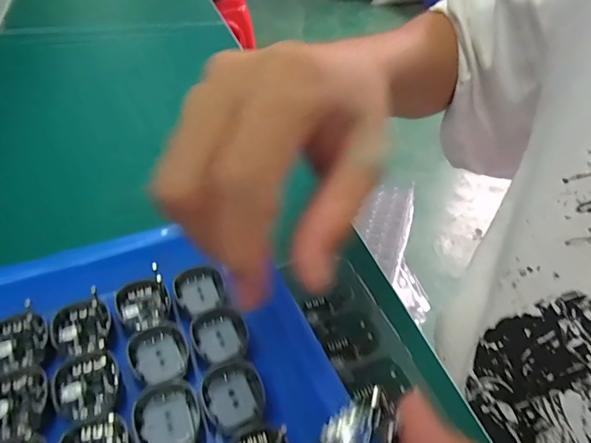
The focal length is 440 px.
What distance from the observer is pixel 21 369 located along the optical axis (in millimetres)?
189

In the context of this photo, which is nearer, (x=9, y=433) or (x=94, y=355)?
(x=9, y=433)

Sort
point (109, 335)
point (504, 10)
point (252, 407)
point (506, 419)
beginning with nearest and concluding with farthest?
point (252, 407), point (109, 335), point (506, 419), point (504, 10)

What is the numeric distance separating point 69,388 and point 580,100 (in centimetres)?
26.5

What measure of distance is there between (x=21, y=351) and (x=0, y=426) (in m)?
0.03

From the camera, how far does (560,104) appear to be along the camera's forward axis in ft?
0.74

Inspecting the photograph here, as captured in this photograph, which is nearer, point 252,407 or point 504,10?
point 252,407

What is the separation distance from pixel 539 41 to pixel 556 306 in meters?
0.15

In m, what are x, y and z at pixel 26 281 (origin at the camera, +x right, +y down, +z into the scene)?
(-0.126, 0.028, 0.210)

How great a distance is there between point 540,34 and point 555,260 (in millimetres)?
130

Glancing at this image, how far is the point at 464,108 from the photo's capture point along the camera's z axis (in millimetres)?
339

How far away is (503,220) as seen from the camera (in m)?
0.27

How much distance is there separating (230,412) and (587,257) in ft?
0.59

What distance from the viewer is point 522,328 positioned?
23.3 centimetres

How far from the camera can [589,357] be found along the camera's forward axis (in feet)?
0.70

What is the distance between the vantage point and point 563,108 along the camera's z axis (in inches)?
8.72

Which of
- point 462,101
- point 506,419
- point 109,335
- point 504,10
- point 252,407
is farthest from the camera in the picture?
point 462,101

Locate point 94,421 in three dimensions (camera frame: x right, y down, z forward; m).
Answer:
(-0.078, 0.078, 0.174)

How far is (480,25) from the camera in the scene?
300 mm

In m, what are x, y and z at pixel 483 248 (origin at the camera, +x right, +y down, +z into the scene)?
(0.122, 0.017, 0.283)

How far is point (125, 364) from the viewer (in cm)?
19.4

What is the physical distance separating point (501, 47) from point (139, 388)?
28.4 cm

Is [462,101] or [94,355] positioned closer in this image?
[94,355]
